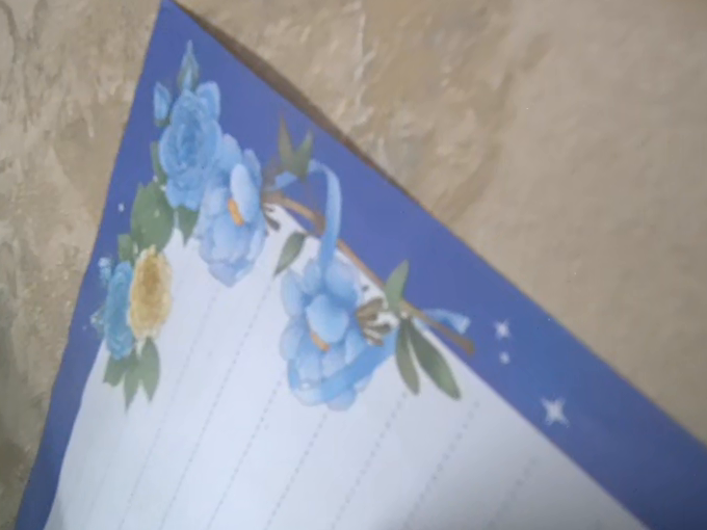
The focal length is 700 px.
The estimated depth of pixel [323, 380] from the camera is 0.104 m.
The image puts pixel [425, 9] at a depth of 0.093 m.
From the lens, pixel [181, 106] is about 0.130 m away.
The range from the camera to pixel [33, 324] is 0.181 m.
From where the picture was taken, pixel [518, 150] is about 0.084 m away.
